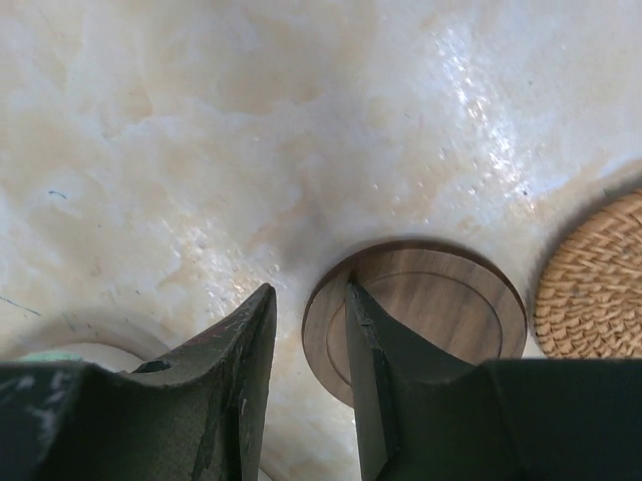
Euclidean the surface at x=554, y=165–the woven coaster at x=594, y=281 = 4.5 centimetres
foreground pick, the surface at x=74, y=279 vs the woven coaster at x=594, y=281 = The woven coaster at x=594, y=281
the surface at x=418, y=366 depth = 7.5 centimetres
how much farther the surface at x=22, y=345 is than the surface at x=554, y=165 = 6.1 centimetres
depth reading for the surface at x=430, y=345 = 9.1 centimetres
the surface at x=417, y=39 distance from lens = 11.8 centimetres
